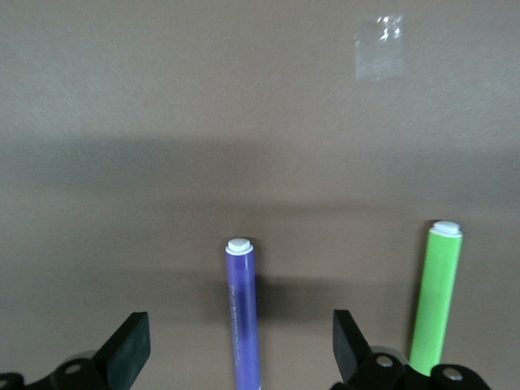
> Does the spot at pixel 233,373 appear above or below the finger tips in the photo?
below
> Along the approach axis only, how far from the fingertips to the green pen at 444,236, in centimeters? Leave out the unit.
0.7
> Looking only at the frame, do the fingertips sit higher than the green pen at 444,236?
no
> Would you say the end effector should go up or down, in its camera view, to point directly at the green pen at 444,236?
up
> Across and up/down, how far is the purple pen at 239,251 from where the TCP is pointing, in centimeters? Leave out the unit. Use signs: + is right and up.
(-0.3, 3.2)
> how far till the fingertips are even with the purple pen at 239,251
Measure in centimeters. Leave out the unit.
1.3
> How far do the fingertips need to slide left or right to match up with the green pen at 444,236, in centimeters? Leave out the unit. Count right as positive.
10.8
